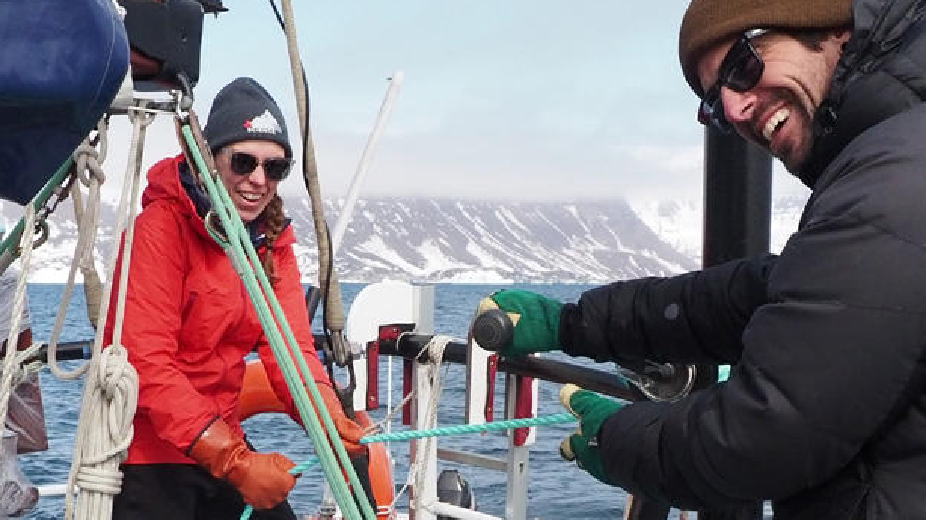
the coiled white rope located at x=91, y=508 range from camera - 220.0cm
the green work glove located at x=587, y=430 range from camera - 188.8cm
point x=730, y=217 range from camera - 201.5cm
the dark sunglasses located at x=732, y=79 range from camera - 170.7cm
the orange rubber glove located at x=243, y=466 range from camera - 248.8cm
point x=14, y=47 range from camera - 178.6cm
